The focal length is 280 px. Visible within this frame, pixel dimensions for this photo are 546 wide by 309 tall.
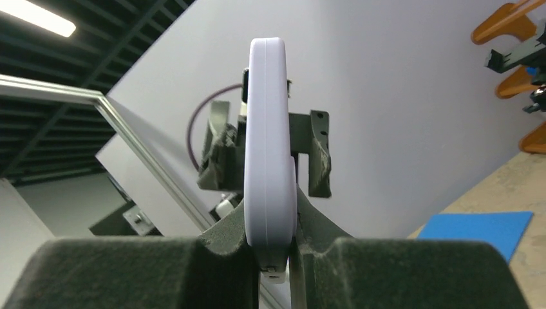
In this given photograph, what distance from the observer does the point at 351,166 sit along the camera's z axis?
0.774 m

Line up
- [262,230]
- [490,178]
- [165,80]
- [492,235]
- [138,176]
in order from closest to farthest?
[262,230], [492,235], [490,178], [165,80], [138,176]

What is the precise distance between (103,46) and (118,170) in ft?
6.980

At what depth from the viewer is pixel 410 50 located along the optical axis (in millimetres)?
708

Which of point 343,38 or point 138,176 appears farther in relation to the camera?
point 138,176

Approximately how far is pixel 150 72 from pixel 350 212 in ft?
2.381

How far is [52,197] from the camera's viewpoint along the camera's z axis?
317.2cm

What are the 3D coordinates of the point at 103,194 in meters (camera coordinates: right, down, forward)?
(-2.337, 0.475, 3.705)

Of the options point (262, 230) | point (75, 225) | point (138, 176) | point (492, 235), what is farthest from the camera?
point (75, 225)

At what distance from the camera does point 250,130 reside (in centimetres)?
8.2

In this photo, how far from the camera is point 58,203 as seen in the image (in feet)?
10.416

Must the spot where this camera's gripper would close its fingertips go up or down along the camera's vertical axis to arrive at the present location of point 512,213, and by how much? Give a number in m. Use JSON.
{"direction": "down", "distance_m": 0.090}

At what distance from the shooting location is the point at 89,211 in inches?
133.24

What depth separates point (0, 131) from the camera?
8.226ft

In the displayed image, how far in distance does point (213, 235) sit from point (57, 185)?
4176 millimetres

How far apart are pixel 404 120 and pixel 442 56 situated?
17.9 cm

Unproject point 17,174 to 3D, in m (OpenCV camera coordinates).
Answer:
(-2.766, 0.165, 2.935)

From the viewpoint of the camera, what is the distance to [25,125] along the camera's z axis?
2642 mm

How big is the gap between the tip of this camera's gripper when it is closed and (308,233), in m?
0.069

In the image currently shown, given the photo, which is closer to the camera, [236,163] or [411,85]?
[236,163]

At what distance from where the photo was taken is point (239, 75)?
2.608 feet

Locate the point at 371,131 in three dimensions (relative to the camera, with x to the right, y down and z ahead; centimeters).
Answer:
(25.0, -7.4, 75.2)

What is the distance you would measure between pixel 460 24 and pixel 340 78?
31.3 centimetres

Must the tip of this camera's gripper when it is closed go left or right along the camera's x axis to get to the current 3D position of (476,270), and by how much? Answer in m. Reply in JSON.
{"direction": "right", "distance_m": 0.025}

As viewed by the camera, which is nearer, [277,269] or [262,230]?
[262,230]

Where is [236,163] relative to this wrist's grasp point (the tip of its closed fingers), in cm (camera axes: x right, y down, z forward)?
(-4.2, -1.0, 14.6)

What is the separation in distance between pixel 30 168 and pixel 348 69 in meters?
3.664
